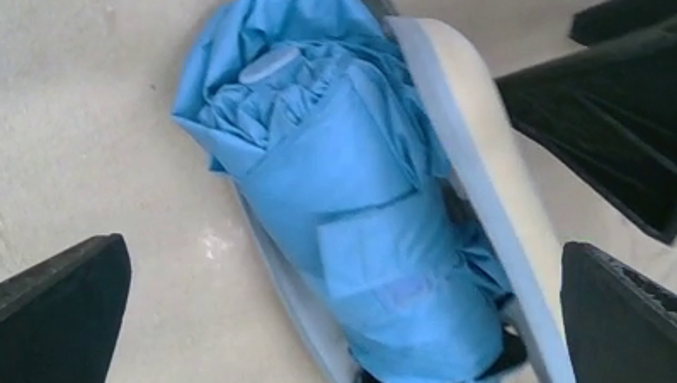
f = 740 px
The estimated depth of pixel <290, 312> from the camera is 12 inches.
From where the picture was taken, the umbrella seen at <349, 198> is about 10 inches away.
Out of the pale lid seen at <485, 181> and pixel <480, 14>, closest to the camera is the pale lid seen at <485, 181>.
Pixel <354, 382> sits 13 inches from the camera.
The image puts pixel <506, 235> at a depth of 9 inches.
